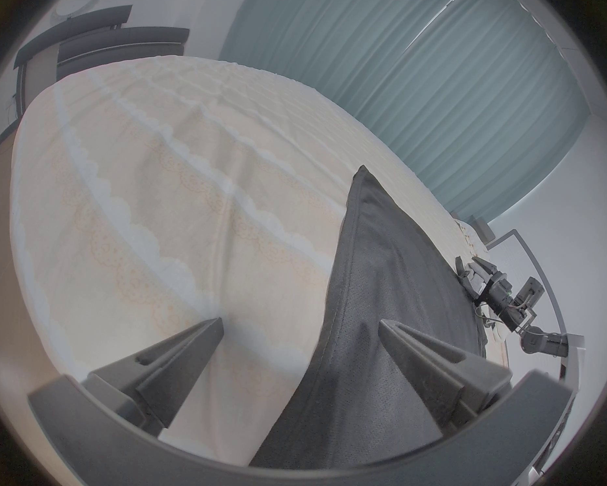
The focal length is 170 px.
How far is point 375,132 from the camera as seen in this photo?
1199 millimetres

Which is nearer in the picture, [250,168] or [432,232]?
[250,168]

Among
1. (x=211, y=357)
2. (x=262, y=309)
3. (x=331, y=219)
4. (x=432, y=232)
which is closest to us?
(x=211, y=357)

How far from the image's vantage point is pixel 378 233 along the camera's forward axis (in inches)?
7.98

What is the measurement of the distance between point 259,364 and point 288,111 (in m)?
0.418

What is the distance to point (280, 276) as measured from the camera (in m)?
0.112

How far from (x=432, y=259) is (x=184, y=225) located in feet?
1.241

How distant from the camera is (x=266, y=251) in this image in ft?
0.381

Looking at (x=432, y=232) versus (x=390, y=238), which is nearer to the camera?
(x=390, y=238)

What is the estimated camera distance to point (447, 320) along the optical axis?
0.673 ft

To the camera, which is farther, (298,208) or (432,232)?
(432,232)

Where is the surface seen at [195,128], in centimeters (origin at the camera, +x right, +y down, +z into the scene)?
(-11.5, -12.2, 14.0)

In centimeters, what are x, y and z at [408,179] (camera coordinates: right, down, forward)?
(46.5, -28.0, 65.5)

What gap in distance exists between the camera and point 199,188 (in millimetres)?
111

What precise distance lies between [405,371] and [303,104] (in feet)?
1.990

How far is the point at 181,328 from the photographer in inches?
2.66

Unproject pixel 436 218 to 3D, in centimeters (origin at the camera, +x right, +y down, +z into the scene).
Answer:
(53.8, -9.7, 57.9)

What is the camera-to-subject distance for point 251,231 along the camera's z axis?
0.386ft

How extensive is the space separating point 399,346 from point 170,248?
13.6 centimetres

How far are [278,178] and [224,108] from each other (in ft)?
0.514

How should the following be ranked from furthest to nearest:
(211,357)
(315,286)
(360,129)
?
(360,129), (315,286), (211,357)

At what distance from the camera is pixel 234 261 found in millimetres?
100

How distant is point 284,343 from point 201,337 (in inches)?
1.84
